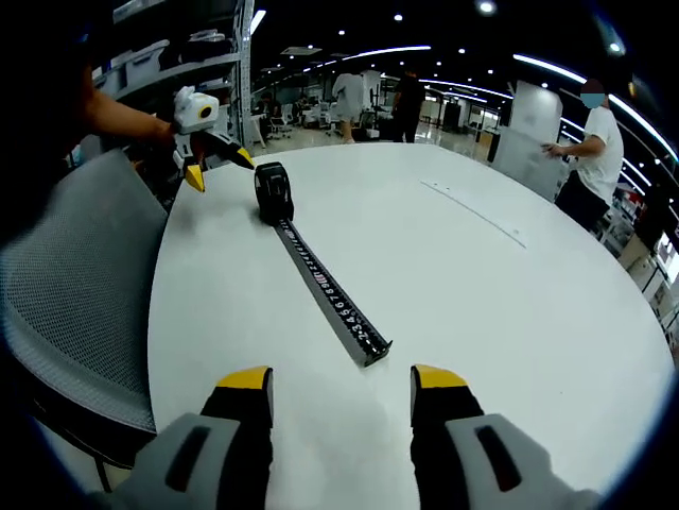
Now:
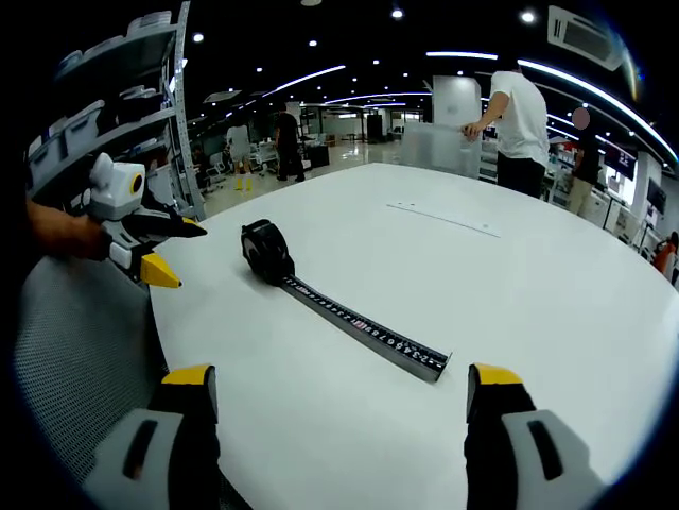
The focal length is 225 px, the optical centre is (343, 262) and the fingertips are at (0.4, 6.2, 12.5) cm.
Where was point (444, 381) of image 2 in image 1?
[376, 370]
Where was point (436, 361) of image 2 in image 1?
[374, 343]
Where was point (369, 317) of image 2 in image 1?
[333, 274]
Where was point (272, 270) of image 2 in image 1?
[269, 209]
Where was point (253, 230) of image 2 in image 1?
[262, 168]
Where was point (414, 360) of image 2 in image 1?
[350, 333]
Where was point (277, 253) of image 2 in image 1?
[276, 194]
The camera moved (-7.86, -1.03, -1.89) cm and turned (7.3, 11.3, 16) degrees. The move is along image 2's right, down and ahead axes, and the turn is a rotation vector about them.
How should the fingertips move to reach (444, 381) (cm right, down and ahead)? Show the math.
In image 1: (376, 370)
Lens distortion: too large to triangulate
Depth ≈ 18.4 cm
Right of the camera ≈ 10.0 cm
Down from the camera ≈ 11.8 cm
From the fingertips = (right, down, depth) - fingertips = (10.0, 11.8, 18.4) - (0.4, 6.2, 12.5) = (9.6, 5.6, 5.9) cm
Would closing now pinch that exact spot? no
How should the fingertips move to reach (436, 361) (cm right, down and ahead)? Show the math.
In image 1: (374, 343)
Lens distortion: too large to triangulate
Depth ≈ 19.0 cm
Right of the camera ≈ 9.1 cm
Down from the camera ≈ 9.5 cm
From the fingertips = (right, down, depth) - fingertips = (9.1, 9.5, 19.0) - (0.4, 6.2, 12.5) = (8.7, 3.3, 6.5) cm
Would closing now pinch that exact spot? no
